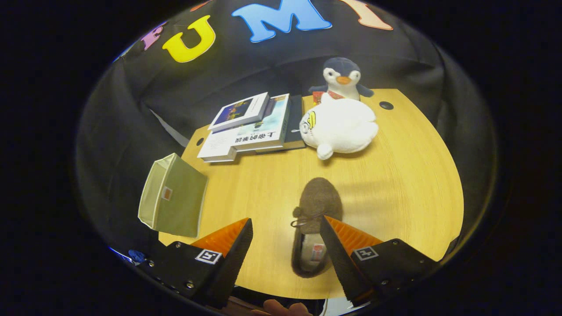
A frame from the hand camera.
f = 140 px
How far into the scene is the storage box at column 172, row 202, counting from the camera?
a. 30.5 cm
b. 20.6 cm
a
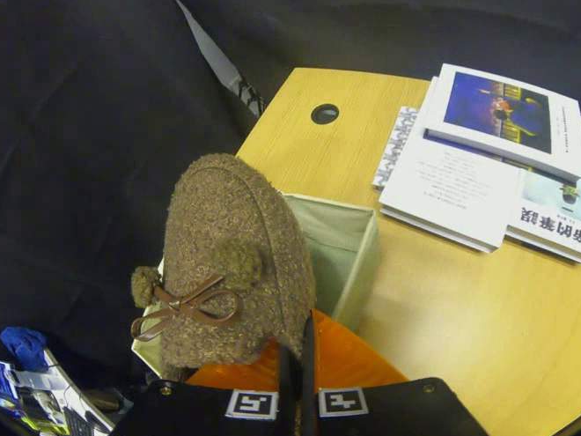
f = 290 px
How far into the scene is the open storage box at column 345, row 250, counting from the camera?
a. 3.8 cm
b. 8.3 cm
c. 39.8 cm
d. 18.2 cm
c
